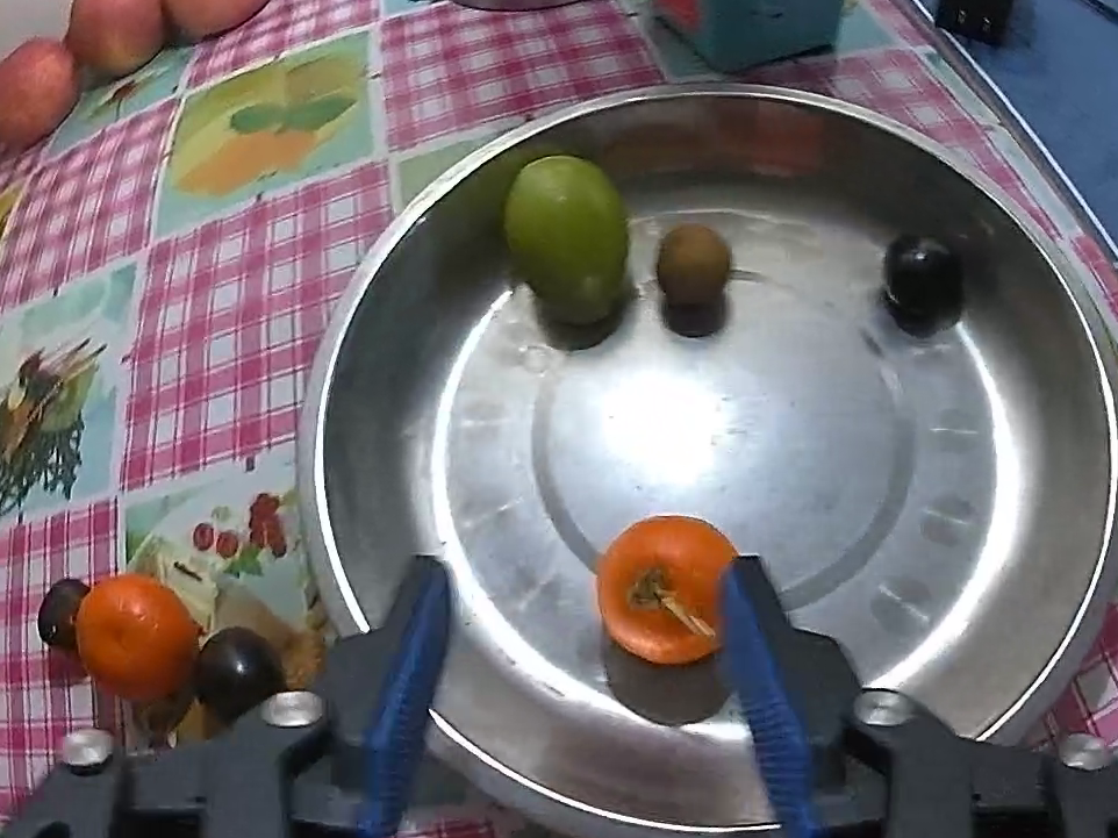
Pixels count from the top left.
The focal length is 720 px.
Out of the green fruit at (567, 240) and the small brown fruit at (692, 263), which is larger in reality?
Answer:
The green fruit
Which vertical direction in the frame gets the orange tangerine over to the dark fruit at (922, 280)?
Answer:
Up
Where the orange tangerine is the reference, is the steel basin at (1026, 315) right or left of it in the photo?
Answer:
Right
With the dark fruit at (922, 280) as the goal, is the required motion of the green fruit at (567, 240) to the left or to the right in the image?
Answer:
Right
With respect to the orange tangerine at (663, 588), what is the relative position of the small brown fruit at (692, 263) along the camera's left/right, up/down and forward/back axes?
Answer:
1.5 cm right / 8.4 cm up / 5.7 cm forward
From what you can see on screen, is the steel basin at (1026, 315) up or down from the orange tangerine?
Answer:
Up
